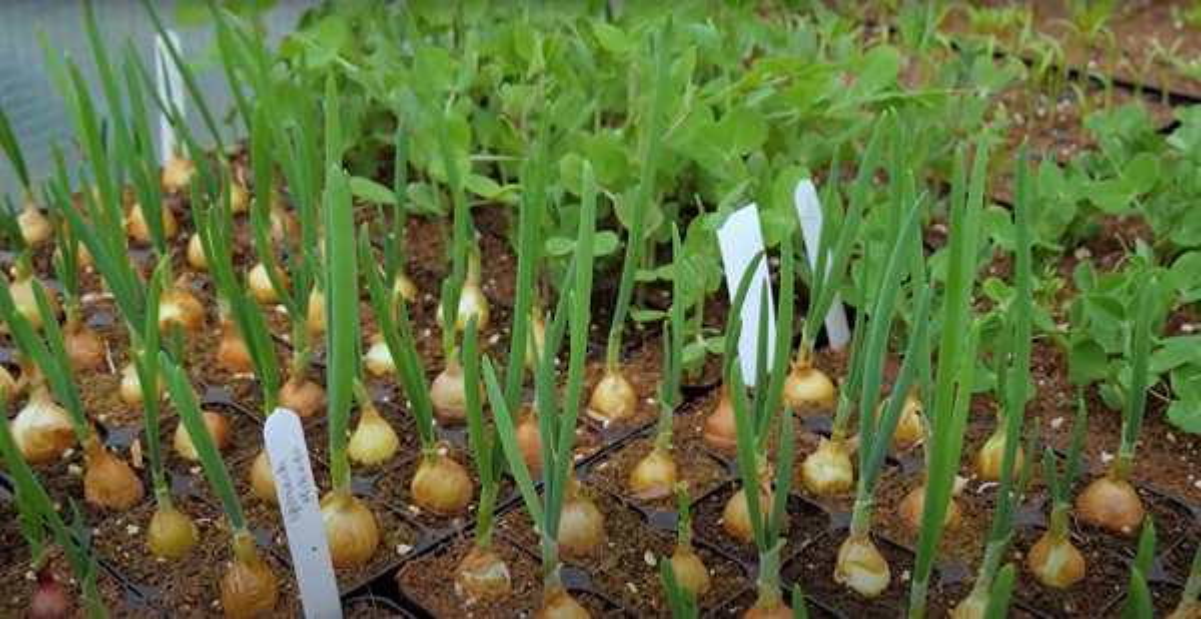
Q: I'm about to grab the plant label stake at (735, 267). How wide is it? Use inches.
A: 0.7 inches
Q: Give me the width of the onion bulb at (43, 427), please.
(A) 1.1 inches
(B) 0.7 inches
(C) 1.8 inches
(D) 0.4 inches
A: A
